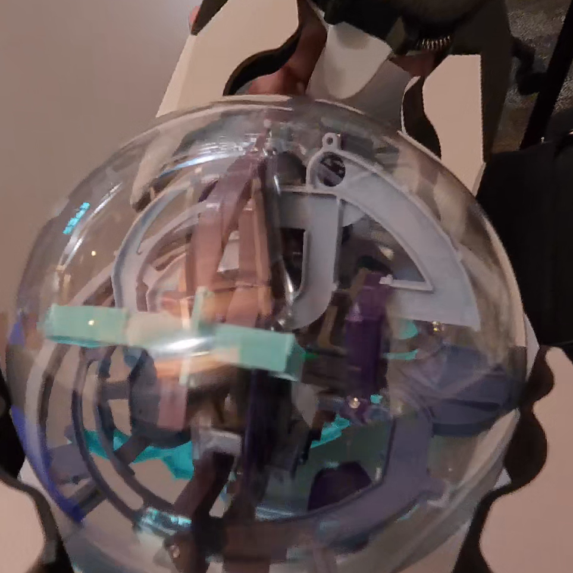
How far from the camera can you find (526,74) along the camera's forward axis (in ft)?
4.001

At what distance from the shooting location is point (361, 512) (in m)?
0.105

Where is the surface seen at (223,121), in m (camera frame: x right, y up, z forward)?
(-0.017, 0.040, 0.132)

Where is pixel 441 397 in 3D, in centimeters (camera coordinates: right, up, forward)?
(3.6, -2.7, 10.9)

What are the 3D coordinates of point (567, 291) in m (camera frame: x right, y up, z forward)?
(0.170, -0.007, 0.305)

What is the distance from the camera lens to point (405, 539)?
0.107 meters

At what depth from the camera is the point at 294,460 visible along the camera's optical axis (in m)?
0.103

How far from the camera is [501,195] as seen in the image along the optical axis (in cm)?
35.9

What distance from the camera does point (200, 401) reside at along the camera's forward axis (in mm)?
100

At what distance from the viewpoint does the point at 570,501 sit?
0.075 meters

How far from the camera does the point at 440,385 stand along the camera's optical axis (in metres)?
0.110

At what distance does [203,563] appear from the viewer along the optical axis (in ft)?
0.330
